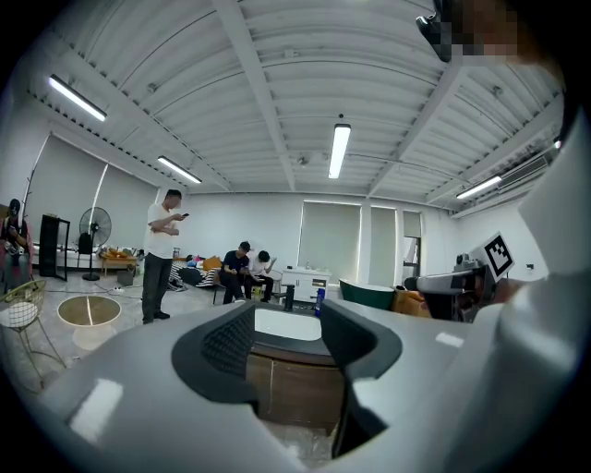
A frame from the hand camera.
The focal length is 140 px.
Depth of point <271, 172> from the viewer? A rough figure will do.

Point <271, 172> sits about 10 ft away.

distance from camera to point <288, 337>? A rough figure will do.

Maybe 2 ft.

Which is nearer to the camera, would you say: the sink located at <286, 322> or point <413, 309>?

The sink located at <286, 322> is in front.

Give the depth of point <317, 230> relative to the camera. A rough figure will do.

It's about 12 ft away.

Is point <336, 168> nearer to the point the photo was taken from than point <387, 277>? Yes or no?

yes

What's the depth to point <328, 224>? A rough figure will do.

I'd estimate 12 ft.

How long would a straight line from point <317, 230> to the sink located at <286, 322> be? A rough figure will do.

Approximately 10 ft.

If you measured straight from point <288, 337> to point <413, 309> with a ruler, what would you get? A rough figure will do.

10 ft or so.

